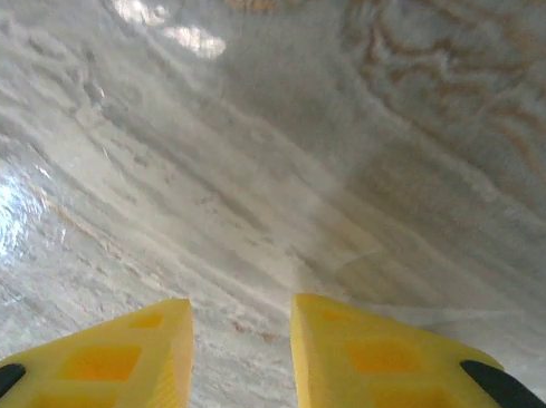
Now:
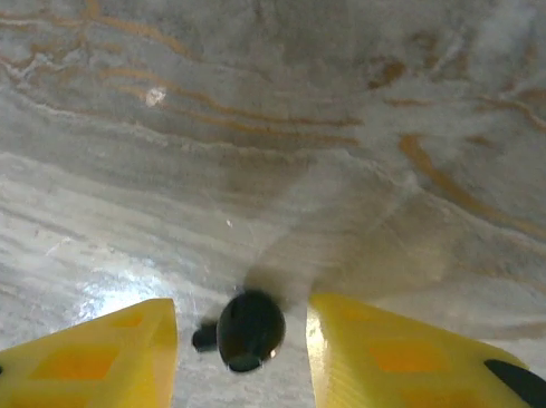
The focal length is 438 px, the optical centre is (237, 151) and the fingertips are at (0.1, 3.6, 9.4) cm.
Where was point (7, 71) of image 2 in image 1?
[371, 47]
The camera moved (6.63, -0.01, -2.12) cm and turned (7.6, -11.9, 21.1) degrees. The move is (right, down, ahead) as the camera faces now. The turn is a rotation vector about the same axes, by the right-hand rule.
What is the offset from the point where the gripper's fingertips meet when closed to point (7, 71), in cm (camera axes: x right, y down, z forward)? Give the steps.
Same point in image 1: (371, 47)
Lens distortion: small
Corrected for the turn = (371, 47) rotated by (-7.6, 11.9, -21.1) degrees = (431, 40)
Shift in x = 431 - 7 = 424 px
Pixels from centre = 431 - 237 = 194 px
Depth = (focal length × move right - pixels from centre × move ahead) / shift = (438 × 6.63 - 194 × (-2.12)) / 424 = (2903.94 - (-411.28)) / 424 = 3315.22 / 424 = 7.8 cm
Right of the camera = (x - centre x) × depth / focal length = (7 - 237) × 7.8 / 438 = -4.1 cm
Down from the camera = (y - centre y) × depth / focal length = (71 - 151) × 7.8 / 438 = -1.4 cm
Offset = (right, down, depth) - fingertips = (-4.1, -1.4, 7.8) - (0.1, 3.6, 9.4) = (-4.2, -5.0, -1.6) cm
If I closed now, would that point be between the fingertips? no
